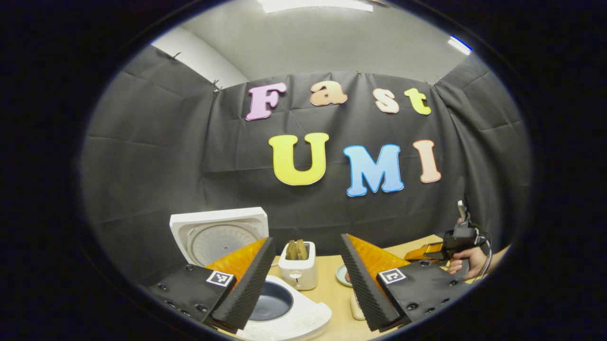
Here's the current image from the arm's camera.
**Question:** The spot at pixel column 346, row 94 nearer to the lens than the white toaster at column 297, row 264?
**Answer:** Nope.

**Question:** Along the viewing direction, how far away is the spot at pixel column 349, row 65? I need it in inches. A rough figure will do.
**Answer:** 67 inches or so.

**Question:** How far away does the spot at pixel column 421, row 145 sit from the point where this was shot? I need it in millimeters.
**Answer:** 749 millimeters, roughly.

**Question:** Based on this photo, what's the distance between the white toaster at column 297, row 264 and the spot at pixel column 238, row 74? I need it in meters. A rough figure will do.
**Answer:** That's roughly 2.72 meters.

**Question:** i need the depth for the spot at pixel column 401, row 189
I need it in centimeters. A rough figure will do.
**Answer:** 76 centimeters from the camera.

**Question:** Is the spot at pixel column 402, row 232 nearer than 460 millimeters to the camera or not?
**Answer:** Nope.

